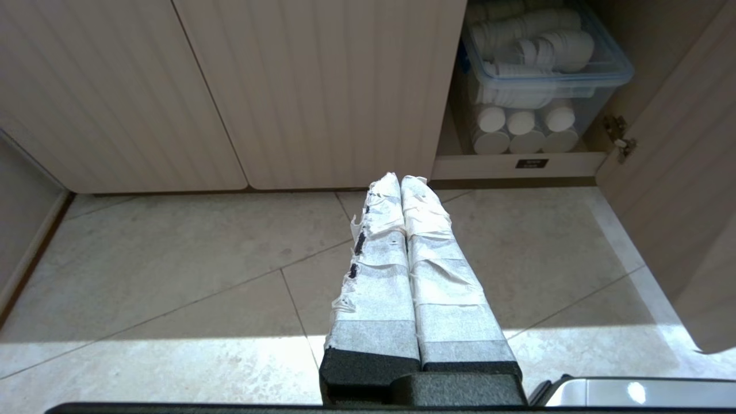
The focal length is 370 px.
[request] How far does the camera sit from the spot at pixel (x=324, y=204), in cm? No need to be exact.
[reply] 93
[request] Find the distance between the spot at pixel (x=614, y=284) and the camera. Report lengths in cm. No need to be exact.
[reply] 81
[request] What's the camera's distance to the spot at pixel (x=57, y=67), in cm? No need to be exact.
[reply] 61
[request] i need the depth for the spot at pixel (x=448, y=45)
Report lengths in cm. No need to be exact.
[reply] 60
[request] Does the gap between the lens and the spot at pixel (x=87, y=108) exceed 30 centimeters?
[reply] yes
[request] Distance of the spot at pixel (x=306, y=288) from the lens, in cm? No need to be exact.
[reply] 80
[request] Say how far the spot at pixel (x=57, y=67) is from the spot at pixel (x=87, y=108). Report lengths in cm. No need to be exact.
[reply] 9
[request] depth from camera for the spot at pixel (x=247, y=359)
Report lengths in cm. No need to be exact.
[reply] 72
